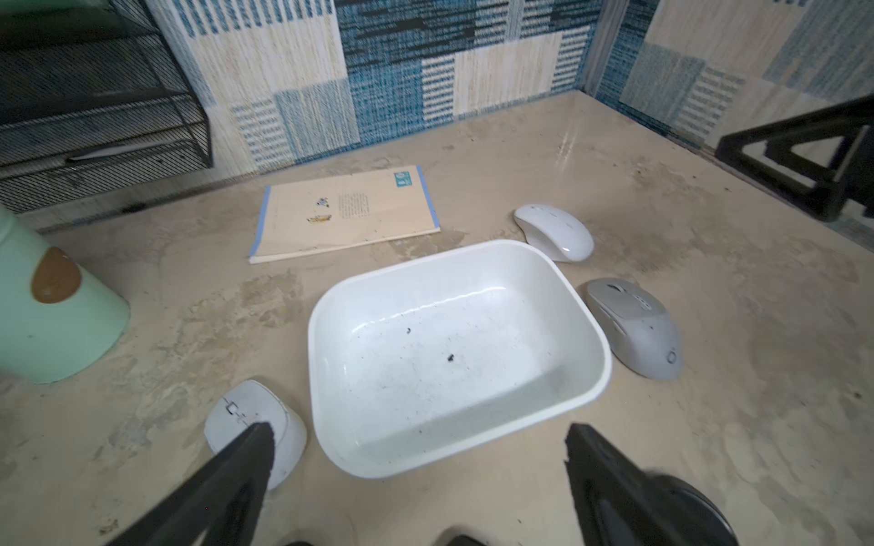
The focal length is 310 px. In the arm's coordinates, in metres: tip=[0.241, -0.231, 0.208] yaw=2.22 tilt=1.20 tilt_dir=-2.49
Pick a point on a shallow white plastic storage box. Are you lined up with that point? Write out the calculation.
Shallow white plastic storage box: pixel (459, 347)
Where the gripper would land if lowered vertically: (431, 512)
Error right in the picture ≈ 0.032 m
Error up in the picture ≈ 0.130 m
Picture right, in the arm's axes = (cos(yaw), sin(yaw)) = (cos(2.22), sin(2.22)) = (-0.605, 0.797)
Picture up, in the arm's axes = (-sin(yaw), cos(yaw)) = (-0.797, -0.605)
Move = error right × picture right + error up × picture up = 0.032 × (-0.605, 0.797) + 0.130 × (-0.797, -0.605) = (-0.123, -0.053) m
Goal = tip + move = (0.241, -0.231) + (-0.123, -0.053) = (0.118, -0.284) m
Distance to move = √((-0.123)² + (-0.053)²) = 0.134 m
Lined up (within 0.02 m)? 0.134 ≥ 0.02, so no
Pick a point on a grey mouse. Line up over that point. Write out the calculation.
Grey mouse: pixel (632, 317)
Where the gripper would land if lowered vertically: (431, 512)
Error right in the picture ≈ 0.202 m
Error up in the picture ≈ 0.138 m
Picture right, in the arm's axes = (cos(yaw), sin(yaw)) = (cos(2.22), sin(2.22)) = (-0.605, 0.797)
Picture up, in the arm's axes = (-sin(yaw), cos(yaw)) = (-0.797, -0.605)
Move = error right × picture right + error up × picture up = 0.202 × (-0.605, 0.797) + 0.138 × (-0.797, -0.605) = (-0.232, 0.078) m
Goal = tip + move = (0.241, -0.231) + (-0.232, 0.078) = (0.009, -0.153) m
Distance to move = √((-0.232)² + 0.078²) = 0.245 m
Lined up already (within 0.02 m)? 0.245 ≥ 0.02, so no
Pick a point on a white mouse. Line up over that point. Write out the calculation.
White mouse: pixel (556, 234)
Where the gripper would land if lowered vertically: (431, 512)
Error right in the picture ≈ 0.164 m
Error up in the picture ≈ 0.259 m
Picture right, in the arm's axes = (cos(yaw), sin(yaw)) = (cos(2.22), sin(2.22)) = (-0.605, 0.797)
Picture up, in the arm's axes = (-sin(yaw), cos(yaw)) = (-0.797, -0.605)
Move = error right × picture right + error up × picture up = 0.164 × (-0.605, 0.797) + 0.259 × (-0.797, -0.605) = (-0.306, -0.026) m
Goal = tip + move = (0.241, -0.231) + (-0.306, -0.026) = (-0.065, -0.257) m
Distance to move = √((-0.306)² + (-0.026)²) = 0.307 m
Lined up already (within 0.02 m)? 0.307 ≥ 0.02, so no
